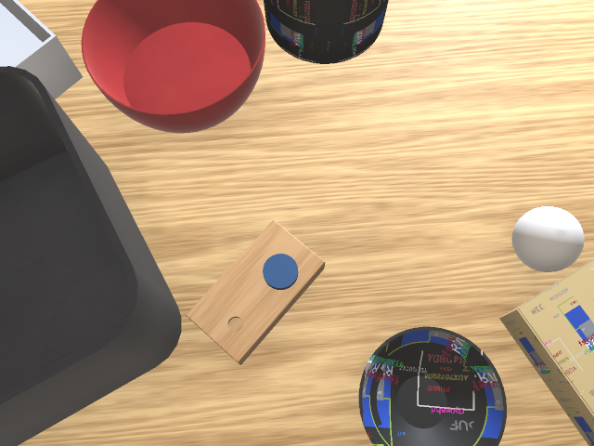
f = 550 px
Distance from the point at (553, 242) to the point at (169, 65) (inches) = 12.7
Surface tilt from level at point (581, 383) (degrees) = 0
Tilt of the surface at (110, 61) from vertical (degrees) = 22
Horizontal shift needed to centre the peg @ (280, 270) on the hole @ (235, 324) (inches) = 1.8
